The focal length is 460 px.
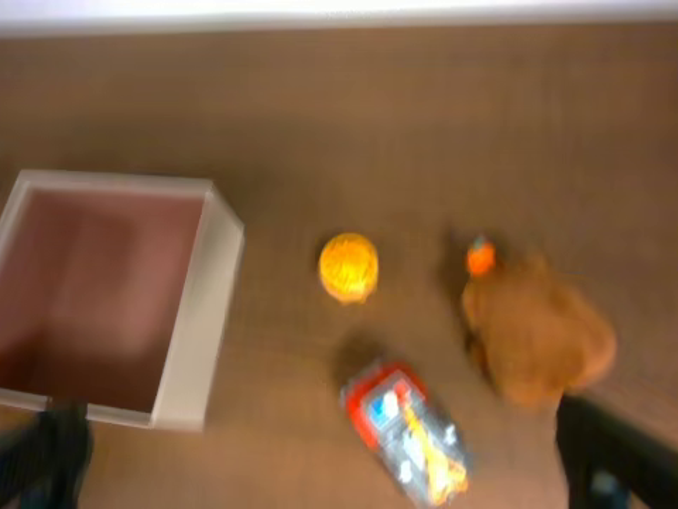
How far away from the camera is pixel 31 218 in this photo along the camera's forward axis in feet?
1.35

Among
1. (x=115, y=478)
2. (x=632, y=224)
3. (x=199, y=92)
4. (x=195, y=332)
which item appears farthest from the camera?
(x=199, y=92)

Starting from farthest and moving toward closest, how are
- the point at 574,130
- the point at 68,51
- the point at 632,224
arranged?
the point at 68,51
the point at 574,130
the point at 632,224

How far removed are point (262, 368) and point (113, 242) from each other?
0.21m

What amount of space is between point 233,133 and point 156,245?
151 mm

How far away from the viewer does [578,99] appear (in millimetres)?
478

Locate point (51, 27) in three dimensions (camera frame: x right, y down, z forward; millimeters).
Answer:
(-394, -311, 599)

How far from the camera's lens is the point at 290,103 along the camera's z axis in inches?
20.16

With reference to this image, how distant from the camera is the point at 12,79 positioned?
1.880ft

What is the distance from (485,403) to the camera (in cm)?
38.5

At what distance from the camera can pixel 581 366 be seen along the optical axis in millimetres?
322

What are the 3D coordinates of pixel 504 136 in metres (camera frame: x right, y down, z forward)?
(0.167, -0.119, 0.471)

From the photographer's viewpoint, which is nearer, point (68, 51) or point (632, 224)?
point (632, 224)

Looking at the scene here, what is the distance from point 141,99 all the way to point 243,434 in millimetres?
403

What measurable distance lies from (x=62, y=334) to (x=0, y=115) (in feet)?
1.05

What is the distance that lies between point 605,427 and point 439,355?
1.079 feet

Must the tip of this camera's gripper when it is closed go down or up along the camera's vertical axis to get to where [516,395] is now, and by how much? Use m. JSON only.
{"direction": "down", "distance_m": 0.072}

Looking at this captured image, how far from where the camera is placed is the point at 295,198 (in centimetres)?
46.9

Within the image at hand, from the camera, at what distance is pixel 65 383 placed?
16.61 inches

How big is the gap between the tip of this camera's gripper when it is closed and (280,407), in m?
0.32

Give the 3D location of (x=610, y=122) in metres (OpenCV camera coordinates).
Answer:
(0.267, -0.130, 0.465)

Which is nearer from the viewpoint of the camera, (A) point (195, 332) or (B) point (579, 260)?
(A) point (195, 332)

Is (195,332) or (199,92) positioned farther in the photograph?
(199,92)

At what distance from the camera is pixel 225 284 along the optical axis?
42.3 centimetres

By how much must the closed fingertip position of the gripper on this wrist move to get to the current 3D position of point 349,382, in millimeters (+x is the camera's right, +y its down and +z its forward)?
(15, 77, 306)

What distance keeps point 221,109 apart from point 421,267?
0.29m

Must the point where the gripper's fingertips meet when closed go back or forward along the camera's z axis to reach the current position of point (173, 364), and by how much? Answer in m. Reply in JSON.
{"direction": "forward", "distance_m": 0.234}
